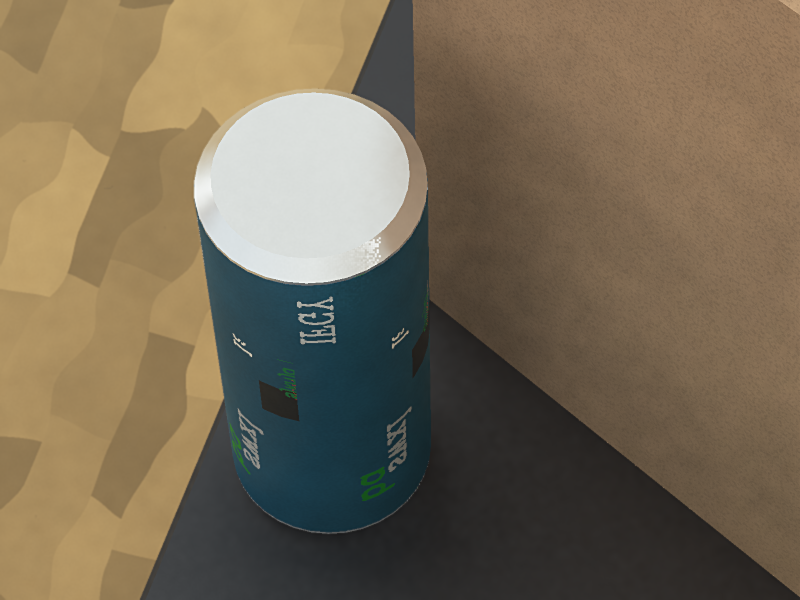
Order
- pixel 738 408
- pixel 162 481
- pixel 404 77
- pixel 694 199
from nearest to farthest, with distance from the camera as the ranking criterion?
1. pixel 694 199
2. pixel 738 408
3. pixel 404 77
4. pixel 162 481

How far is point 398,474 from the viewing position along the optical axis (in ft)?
2.245

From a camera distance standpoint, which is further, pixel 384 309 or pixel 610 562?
pixel 610 562

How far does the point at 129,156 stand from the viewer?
1530mm

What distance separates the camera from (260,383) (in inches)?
25.06

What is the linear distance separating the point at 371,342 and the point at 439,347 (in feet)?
0.372

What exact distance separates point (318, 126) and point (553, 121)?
5.5cm

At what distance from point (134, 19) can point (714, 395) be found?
97.9 centimetres

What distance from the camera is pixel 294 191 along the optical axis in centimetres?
59.8

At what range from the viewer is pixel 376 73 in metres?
0.779

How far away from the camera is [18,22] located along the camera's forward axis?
5.188ft

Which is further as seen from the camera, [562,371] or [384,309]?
[562,371]

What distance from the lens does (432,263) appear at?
721 mm

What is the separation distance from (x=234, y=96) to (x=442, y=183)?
0.879 m

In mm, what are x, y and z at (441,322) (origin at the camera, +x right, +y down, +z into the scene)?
(11, 6, 735)

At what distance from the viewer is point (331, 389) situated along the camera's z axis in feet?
2.071

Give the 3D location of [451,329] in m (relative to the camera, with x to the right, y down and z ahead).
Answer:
(0.014, 0.008, 0.734)
